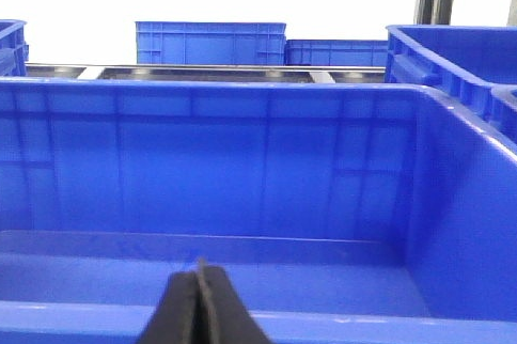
I need to line up with the supply crate @ column 28, row 212. How far sideways?
Answer: Left: 6.5 inches.
